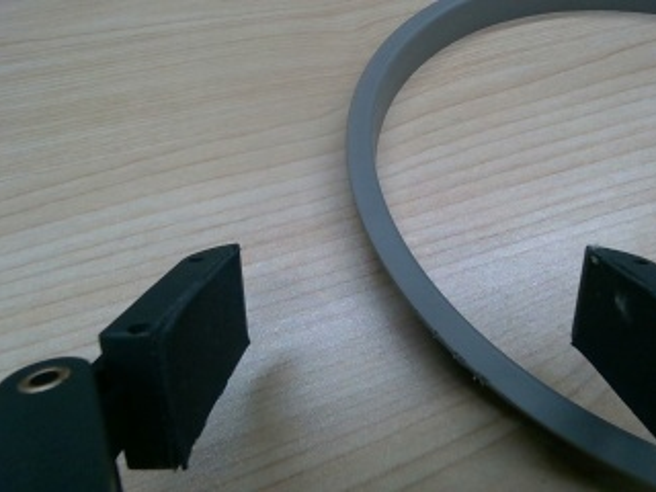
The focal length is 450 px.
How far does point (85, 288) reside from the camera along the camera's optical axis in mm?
131

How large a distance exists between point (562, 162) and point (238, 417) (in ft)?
0.408

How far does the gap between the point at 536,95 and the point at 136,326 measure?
0.517 ft

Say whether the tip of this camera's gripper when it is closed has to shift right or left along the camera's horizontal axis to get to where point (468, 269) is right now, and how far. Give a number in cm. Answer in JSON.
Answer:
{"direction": "right", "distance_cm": 1.9}

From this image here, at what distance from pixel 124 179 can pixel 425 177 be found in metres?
0.100

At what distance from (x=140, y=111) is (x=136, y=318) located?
13.0 centimetres

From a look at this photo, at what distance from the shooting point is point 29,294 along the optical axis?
13.1 cm

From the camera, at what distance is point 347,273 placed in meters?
0.125

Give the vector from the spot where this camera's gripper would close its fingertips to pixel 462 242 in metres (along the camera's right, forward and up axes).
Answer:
(0.019, 0.015, 0.008)

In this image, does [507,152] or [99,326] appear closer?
[99,326]

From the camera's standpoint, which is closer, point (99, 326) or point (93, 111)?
point (99, 326)

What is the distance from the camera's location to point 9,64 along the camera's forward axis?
19.8 cm

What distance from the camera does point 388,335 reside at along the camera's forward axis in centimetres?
11.3

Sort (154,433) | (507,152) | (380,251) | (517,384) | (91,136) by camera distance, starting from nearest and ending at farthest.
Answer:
1. (154,433)
2. (517,384)
3. (380,251)
4. (507,152)
5. (91,136)

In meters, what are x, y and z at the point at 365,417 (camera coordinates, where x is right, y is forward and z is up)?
(0.009, 0.103, -0.040)

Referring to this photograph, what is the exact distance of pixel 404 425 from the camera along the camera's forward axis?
0.100 meters

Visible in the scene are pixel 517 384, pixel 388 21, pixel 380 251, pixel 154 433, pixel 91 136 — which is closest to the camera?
pixel 154 433

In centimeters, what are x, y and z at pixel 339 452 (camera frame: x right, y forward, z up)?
(0.3, 9.9, -4.6)

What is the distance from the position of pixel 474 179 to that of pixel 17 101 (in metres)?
0.177

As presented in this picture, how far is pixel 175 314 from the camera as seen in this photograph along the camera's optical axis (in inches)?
2.69

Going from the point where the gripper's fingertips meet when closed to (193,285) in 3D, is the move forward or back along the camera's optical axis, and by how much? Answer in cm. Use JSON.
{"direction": "back", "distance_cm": 3.5}

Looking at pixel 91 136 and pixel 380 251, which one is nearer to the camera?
pixel 380 251

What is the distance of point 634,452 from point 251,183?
4.80 inches

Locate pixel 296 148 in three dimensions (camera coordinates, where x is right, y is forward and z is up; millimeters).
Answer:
(-10, 155, 34)

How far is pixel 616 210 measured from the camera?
128 mm

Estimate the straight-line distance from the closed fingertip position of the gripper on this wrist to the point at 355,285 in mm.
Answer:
17

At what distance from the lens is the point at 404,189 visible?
0.459ft
